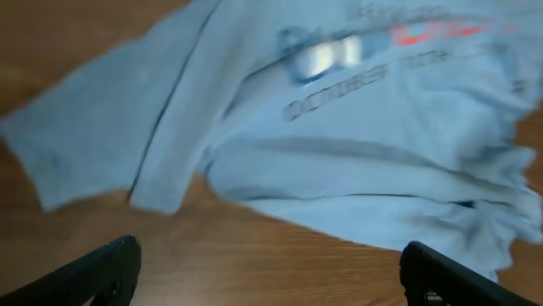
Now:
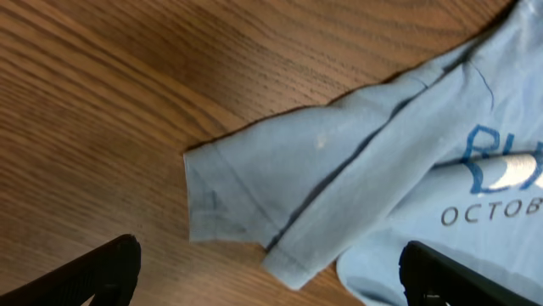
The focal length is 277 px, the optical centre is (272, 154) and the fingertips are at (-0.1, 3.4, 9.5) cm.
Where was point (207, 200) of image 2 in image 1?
[46, 161]
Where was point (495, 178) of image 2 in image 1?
[307, 68]
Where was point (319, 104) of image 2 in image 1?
[128, 40]
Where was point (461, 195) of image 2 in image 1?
[290, 89]
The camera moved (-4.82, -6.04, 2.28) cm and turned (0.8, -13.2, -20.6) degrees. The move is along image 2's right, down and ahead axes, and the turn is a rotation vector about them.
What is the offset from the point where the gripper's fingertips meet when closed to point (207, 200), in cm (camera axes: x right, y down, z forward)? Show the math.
Same point in image 1: (46, 161)
Lens distortion: small
With the camera's turn undone = (46, 161) rotated by (-0.8, 13.2, 20.6) degrees = (145, 105)
Parallax in y = 105 - 200 = -95 px
Pixels from centre = 105 - 154 = -49 px
Depth = (focal length × move down - pixels from centre × move ahead) / parallax = (277 × (-6.04) - (-49) × 2.28) / (-95) = (-1673.08 - (-111.72)) / (-95) = -1561.36 / (-95) = 16.4 cm
Right of the camera = (x - centre x) × depth / focal length = (207 - 272) × 16.4 / 277 = -3.8 cm
Down from the camera = (y - centre y) × depth / focal length = (200 - 154) × 16.4 / 277 = 2.7 cm
Offset = (right, down, depth) - fingertips = (-3.8, 2.7, 16.4) - (-0.1, 3.4, 9.5) = (-3.7, -0.7, 6.9) cm
Would closing now pinch that exact spot? no
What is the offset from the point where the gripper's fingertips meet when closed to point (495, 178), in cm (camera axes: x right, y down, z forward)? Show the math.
Same point in image 1: (307, 68)
Lens distortion: small
With the camera's turn undone = (307, 68) rotated by (-0.8, 13.2, 20.6) degrees = (404, 97)
Parallax in x = 404 - 495 = -91 px
Pixels from centre = 404 - 272 = 132 px
Depth = (focal length × move right - pixels from centre × move ahead) / parallax = (277 × (-4.82) - 132 × 2.28) / (-91) = (-1335.14 - 300.96) / (-91) = -1636.1 / (-91) = 18.0 cm
Right of the camera ≈ 14.7 cm
Down from the camera ≈ 1.6 cm
Offset = (right, down, depth) - fingertips = (14.7, 1.6, 18.0) - (-0.1, 3.4, 9.5) = (14.8, -1.8, 8.5) cm
Would closing now pinch that exact spot? no
